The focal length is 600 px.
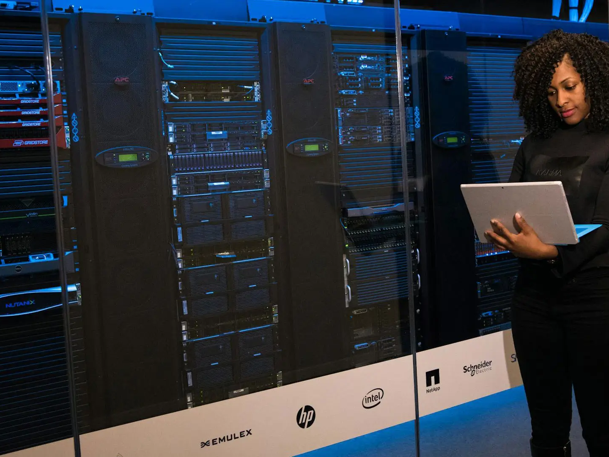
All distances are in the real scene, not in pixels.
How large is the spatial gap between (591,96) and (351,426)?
1.37m

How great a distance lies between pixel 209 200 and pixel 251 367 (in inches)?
24.3

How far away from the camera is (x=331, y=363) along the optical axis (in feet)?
7.55

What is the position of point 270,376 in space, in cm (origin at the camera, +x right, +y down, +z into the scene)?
(-12, 54, 220)

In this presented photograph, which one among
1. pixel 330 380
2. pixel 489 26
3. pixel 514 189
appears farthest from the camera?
pixel 489 26

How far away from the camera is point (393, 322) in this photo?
246 centimetres

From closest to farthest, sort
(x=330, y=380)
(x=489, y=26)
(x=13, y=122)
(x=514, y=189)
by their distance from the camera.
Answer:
1. (x=514, y=189)
2. (x=13, y=122)
3. (x=330, y=380)
4. (x=489, y=26)

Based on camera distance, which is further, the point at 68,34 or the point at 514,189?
the point at 68,34

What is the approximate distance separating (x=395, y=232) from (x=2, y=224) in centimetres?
142

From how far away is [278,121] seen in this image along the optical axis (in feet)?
7.14

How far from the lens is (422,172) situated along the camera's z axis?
8.21ft

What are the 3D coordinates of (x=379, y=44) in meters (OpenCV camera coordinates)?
(0.30, -0.73, 2.35)

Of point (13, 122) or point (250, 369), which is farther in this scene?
point (250, 369)

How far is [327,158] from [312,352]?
74 centimetres

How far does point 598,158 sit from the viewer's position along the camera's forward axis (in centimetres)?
147

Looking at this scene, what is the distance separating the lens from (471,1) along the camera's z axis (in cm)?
258

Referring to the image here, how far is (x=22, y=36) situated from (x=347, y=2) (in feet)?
3.71

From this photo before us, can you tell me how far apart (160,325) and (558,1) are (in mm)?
2302

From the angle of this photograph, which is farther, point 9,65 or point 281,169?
point 281,169

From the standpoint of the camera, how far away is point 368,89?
2350mm

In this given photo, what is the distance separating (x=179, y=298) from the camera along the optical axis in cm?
206

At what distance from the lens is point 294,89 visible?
218 centimetres

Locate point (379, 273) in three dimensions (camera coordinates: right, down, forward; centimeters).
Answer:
(31, 18, 243)
